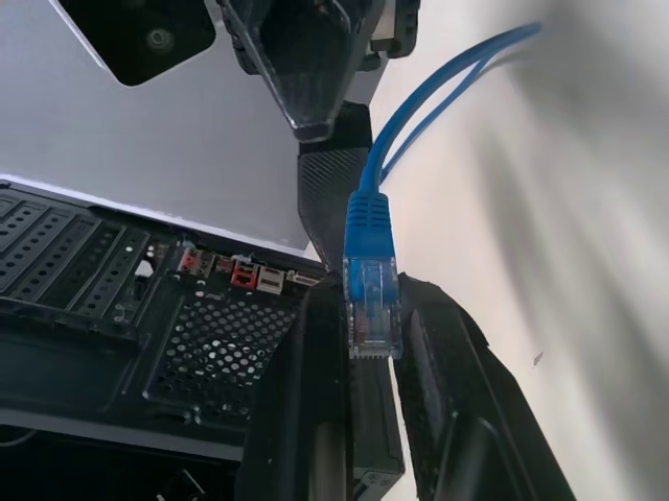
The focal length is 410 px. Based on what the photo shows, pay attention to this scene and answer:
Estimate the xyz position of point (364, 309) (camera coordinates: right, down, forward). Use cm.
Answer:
(0.6, 1.2, 8.5)

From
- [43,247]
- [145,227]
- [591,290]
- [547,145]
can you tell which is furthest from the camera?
[145,227]

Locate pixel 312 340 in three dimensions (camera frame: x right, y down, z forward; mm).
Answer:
(-4, 15, 69)

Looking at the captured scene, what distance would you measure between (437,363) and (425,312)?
12 millimetres

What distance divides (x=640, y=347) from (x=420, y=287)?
0.092 m

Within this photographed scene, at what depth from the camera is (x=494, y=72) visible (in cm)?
26.0

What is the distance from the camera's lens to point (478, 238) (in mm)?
234

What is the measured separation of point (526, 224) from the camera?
19.5cm

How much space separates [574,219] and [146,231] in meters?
0.320

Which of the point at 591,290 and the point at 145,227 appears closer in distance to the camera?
the point at 591,290

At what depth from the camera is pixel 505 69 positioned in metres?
0.248

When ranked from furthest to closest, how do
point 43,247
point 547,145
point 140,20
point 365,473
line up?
point 43,247 → point 365,473 → point 547,145 → point 140,20

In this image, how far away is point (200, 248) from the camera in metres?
0.355

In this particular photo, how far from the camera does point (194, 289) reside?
30.9 cm

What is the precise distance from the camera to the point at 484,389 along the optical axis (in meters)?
0.064

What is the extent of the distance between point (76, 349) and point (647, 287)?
290mm

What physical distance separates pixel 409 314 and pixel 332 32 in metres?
0.056

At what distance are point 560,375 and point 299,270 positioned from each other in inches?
9.69

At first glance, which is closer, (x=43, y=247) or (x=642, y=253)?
(x=642, y=253)

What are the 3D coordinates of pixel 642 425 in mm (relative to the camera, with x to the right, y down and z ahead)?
(91, 52, 121)

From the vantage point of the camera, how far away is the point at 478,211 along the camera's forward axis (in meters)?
0.241

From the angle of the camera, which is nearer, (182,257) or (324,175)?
(324,175)

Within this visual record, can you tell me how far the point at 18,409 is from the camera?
221mm
